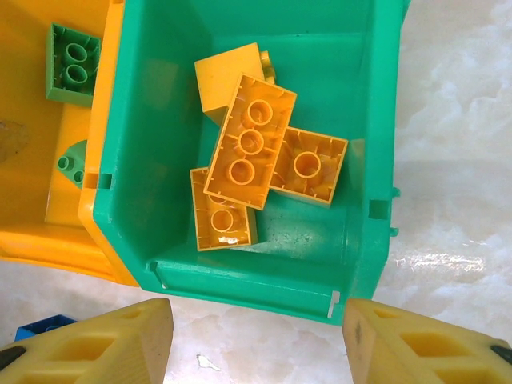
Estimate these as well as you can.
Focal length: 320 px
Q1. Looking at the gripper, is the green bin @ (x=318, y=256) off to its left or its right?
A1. right

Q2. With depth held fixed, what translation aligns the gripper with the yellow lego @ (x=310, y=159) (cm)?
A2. 2.6 cm right and 2.1 cm up

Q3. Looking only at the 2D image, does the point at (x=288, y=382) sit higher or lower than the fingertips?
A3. lower

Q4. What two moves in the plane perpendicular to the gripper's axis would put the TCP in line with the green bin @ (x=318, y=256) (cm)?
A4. 3.7 cm right and 4.1 cm down

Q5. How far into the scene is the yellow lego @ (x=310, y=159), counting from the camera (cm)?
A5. 15.6 cm

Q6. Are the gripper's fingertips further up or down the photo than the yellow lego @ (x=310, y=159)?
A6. down

